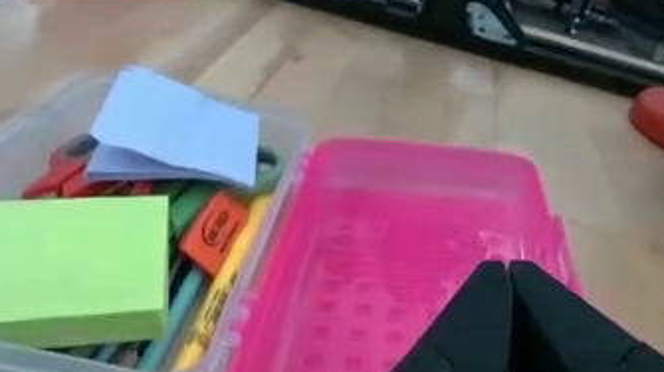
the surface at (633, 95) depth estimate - 67 centimeters
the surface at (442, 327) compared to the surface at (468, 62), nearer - the surface at (442, 327)
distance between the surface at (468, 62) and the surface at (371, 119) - 21 centimeters
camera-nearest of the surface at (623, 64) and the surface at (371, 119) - the surface at (371, 119)
